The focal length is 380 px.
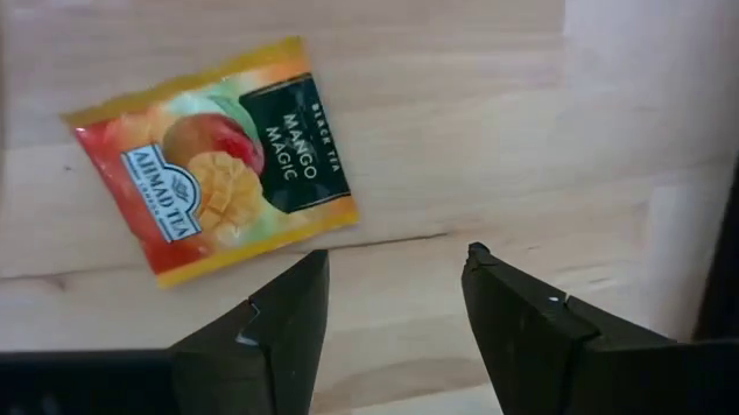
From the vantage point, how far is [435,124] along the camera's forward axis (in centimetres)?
13.1

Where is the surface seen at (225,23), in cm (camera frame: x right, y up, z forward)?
(-4.3, 5.5, 11.3)

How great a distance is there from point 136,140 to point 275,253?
0.195 feet

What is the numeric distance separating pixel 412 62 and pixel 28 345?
0.179 m

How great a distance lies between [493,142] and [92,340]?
17.2cm

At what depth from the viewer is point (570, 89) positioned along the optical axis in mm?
132

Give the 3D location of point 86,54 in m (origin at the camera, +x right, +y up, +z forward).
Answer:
(-0.085, 0.046, 0.112)

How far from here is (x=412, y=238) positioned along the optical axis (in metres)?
0.147

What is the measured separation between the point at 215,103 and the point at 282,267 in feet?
0.209

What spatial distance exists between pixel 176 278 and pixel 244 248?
0.028 metres

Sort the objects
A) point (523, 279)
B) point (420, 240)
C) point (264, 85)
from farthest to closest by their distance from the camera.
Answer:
1. point (420, 240)
2. point (264, 85)
3. point (523, 279)

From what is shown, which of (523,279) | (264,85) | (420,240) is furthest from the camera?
(420,240)

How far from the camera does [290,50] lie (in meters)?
0.117

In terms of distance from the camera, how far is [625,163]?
0.476ft

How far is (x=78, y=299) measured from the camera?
14.1 cm

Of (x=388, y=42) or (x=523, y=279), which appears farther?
(x=388, y=42)

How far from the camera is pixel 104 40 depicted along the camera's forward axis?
11.1 centimetres

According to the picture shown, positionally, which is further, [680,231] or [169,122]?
[680,231]

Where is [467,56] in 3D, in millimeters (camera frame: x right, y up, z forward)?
(32, 50, 124)

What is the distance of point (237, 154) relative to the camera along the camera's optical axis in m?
0.124

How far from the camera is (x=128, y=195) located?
126 millimetres

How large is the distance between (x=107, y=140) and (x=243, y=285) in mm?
68

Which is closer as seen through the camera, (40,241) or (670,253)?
(40,241)
